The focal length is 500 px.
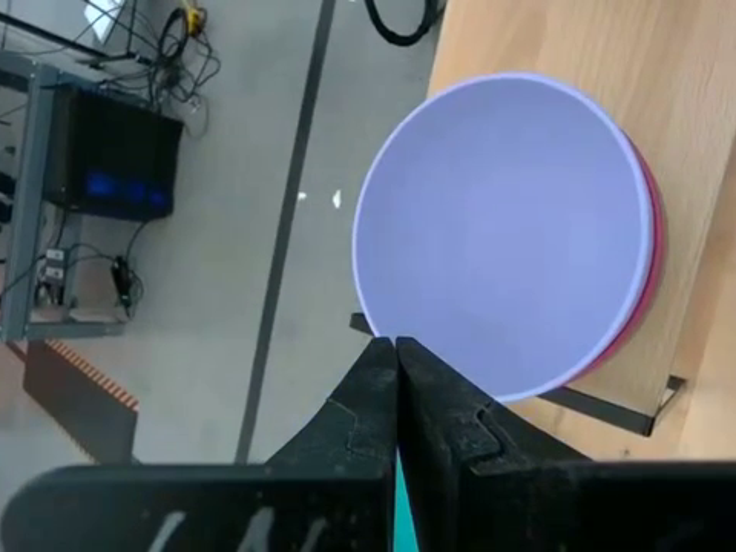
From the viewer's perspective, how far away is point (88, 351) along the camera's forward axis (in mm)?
2743

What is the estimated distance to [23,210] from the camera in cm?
200.7

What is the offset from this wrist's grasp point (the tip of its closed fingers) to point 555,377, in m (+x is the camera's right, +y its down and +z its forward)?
(0.072, 0.023, 0.100)

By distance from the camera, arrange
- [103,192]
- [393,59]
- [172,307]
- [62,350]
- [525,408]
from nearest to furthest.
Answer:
[525,408], [393,59], [103,192], [172,307], [62,350]

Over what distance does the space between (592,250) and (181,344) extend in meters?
2.225

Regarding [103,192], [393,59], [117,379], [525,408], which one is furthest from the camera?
[117,379]

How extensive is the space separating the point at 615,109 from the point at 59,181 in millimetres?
2185

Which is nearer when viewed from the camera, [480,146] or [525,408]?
[480,146]

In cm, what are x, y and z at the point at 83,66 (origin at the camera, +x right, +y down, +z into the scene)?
(-152.9, -112.4, 260.5)

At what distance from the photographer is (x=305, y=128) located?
1825 mm

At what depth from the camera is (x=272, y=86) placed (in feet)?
6.385

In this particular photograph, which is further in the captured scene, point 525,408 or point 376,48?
point 376,48

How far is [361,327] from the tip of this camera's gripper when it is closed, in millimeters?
254

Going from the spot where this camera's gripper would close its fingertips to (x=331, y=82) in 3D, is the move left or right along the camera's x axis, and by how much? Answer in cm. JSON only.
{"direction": "left", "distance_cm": 13.6}

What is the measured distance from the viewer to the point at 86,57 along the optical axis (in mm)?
2570

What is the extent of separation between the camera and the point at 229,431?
6.564 ft

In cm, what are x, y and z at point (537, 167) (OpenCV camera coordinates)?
(8.4, -5.4, 25.1)

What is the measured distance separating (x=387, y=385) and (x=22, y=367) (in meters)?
4.041

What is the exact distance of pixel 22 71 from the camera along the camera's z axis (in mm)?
1986

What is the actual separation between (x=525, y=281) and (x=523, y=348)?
4.1 centimetres

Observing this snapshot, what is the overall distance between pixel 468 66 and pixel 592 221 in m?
0.173

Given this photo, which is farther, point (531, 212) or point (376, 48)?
point (376, 48)

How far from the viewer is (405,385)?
88 millimetres

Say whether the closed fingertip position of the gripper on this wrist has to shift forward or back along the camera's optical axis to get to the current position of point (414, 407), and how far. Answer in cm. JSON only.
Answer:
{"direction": "back", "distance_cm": 2.6}

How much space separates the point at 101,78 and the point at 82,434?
77.40 inches

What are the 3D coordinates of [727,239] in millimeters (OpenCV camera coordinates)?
(273, -27, 383)

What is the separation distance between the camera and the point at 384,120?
1617 millimetres
